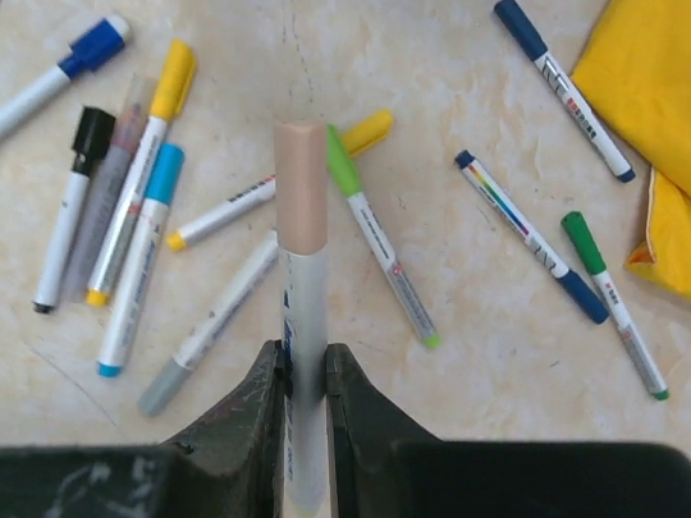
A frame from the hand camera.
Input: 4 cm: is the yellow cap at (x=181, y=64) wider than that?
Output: nope
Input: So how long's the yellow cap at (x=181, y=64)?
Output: 4 cm
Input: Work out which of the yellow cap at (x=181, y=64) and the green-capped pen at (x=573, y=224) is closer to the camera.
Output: the yellow cap
